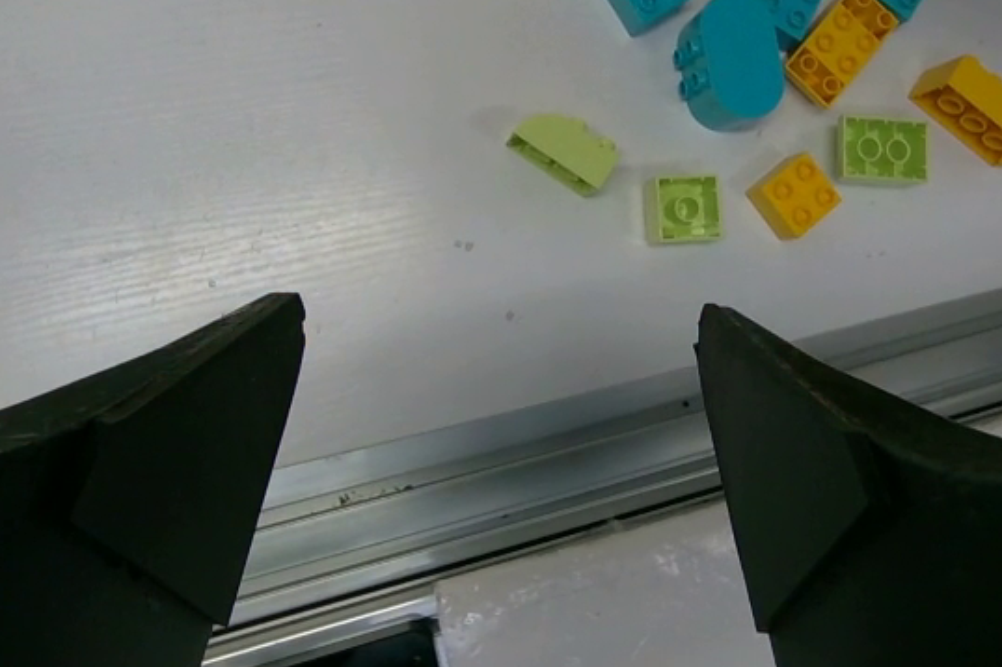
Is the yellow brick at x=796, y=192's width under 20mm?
no
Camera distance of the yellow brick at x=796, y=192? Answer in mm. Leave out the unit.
362
